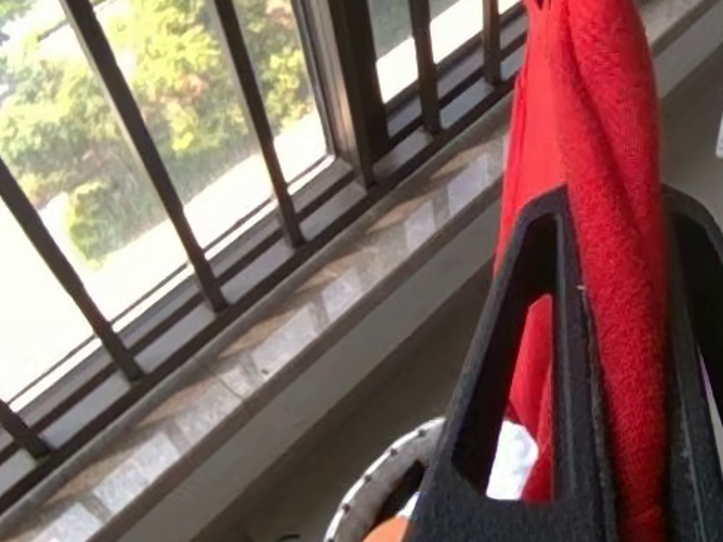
1. How far off is the spot at pixel [134, 477] from whoever took this picture in meters? Roughly is fine. Reply in plain English.
It's roughly 1.2 m from the lens.
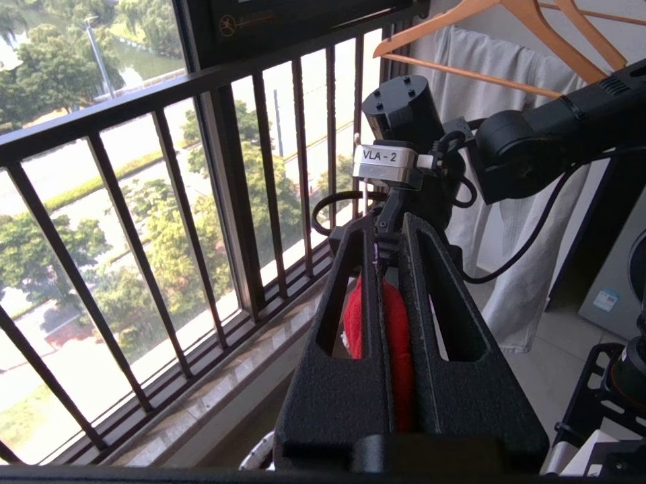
2. How far off is the spot at pixel [614, 138] from whoever took this picture in meters? Roughly is fine. Reply in plain English.
It's roughly 0.3 m from the lens.
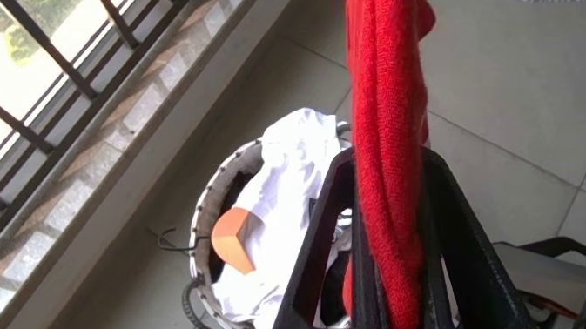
3. How far off is the spot at pixel [234, 114] from whoever took this picture in meters? Roughly is fine. Reply in plain English.
It's roughly 1.4 m from the lens.
